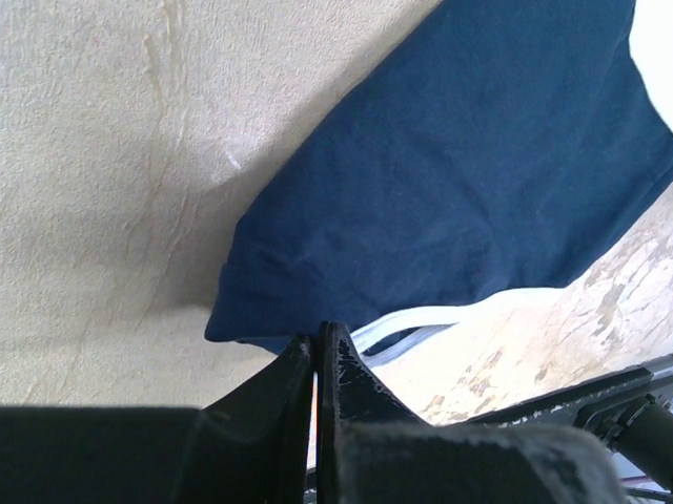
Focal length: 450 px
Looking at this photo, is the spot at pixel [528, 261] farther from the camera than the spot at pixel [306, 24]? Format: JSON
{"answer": true}
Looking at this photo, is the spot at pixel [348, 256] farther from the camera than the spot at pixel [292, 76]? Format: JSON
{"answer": true}
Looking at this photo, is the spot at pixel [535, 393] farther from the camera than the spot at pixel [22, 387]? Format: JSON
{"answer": true}
